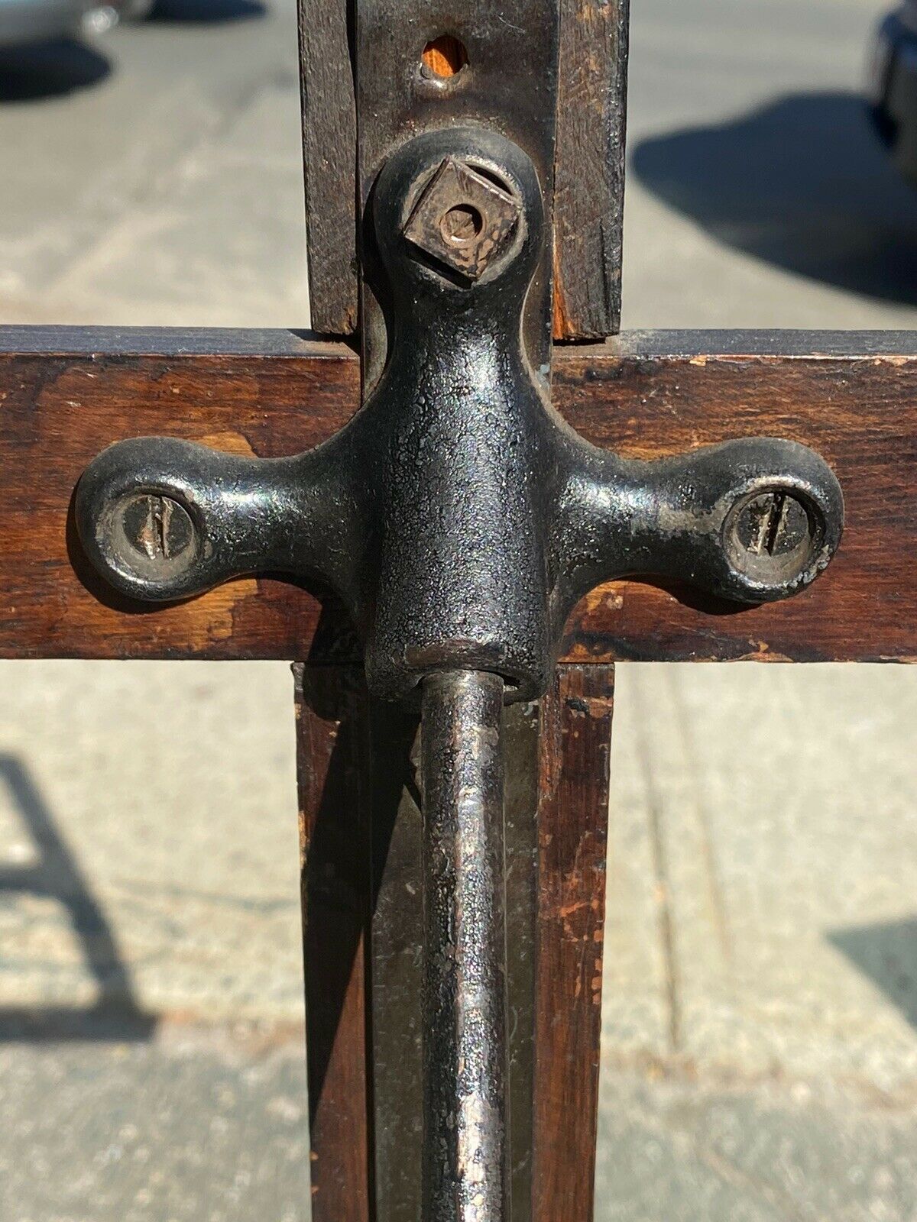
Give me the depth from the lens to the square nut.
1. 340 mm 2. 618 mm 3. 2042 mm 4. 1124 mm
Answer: 1
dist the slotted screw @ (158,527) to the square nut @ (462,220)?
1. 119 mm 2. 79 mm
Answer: 2
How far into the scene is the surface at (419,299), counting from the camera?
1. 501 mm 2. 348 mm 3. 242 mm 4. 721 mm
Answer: 2
